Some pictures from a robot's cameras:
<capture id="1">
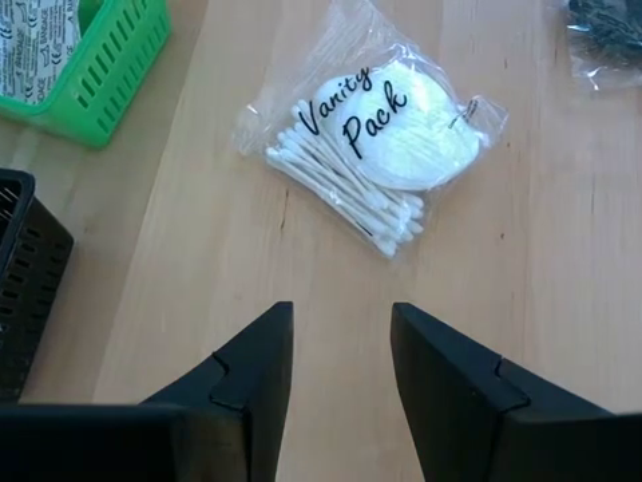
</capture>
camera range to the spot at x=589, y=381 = 17.8 cm.
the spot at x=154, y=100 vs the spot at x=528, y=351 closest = The spot at x=528, y=351.
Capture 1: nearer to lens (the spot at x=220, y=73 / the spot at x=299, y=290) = The spot at x=299, y=290.
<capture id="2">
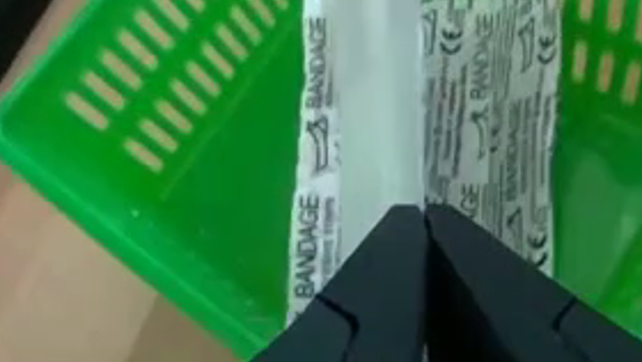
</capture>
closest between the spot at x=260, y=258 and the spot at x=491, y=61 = The spot at x=491, y=61.
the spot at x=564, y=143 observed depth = 19.5 cm.
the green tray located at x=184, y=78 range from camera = 21.4 cm.
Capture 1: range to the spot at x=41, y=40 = 23.3 cm.
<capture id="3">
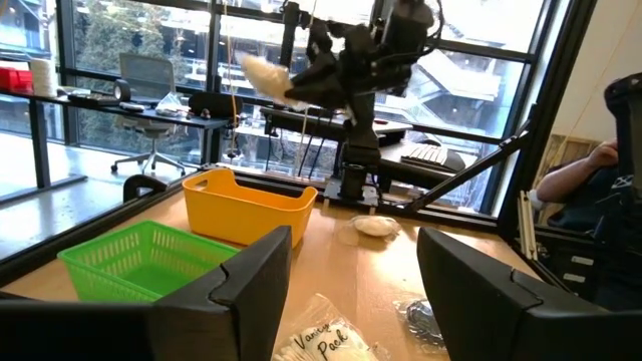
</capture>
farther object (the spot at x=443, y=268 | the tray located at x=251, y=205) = The tray located at x=251, y=205.
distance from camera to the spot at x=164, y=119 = 187.6 cm.
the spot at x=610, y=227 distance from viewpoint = 71.0 cm.
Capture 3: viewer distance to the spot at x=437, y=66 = 279.6 cm.
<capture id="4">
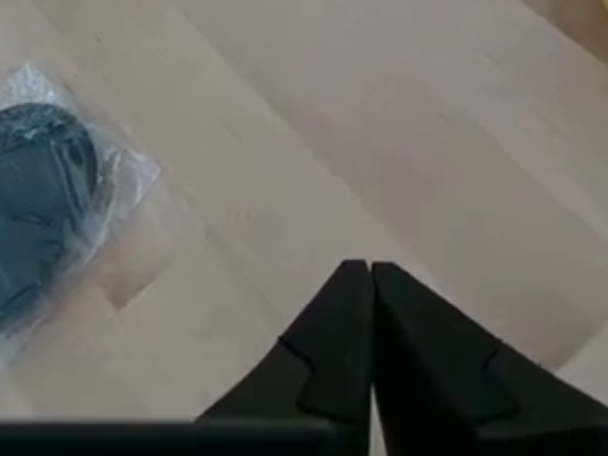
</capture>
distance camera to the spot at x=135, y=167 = 25.6 cm.
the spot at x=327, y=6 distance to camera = 25.0 cm.
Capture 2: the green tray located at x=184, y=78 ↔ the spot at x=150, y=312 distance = 6.7 cm.
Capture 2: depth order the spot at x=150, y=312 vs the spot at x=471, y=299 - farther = The spot at x=150, y=312.
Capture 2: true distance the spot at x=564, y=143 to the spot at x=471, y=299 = 12.9 cm.
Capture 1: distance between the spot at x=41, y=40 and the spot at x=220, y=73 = 9.9 cm.
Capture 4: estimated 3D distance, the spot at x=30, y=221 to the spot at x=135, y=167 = 4.5 cm.
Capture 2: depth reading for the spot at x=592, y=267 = 18.2 cm.
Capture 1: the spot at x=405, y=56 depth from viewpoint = 21.6 cm.
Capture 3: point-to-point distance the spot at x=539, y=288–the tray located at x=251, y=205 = 43.8 cm.
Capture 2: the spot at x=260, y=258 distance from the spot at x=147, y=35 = 6.8 cm.
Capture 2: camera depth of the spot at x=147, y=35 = 19.9 cm.
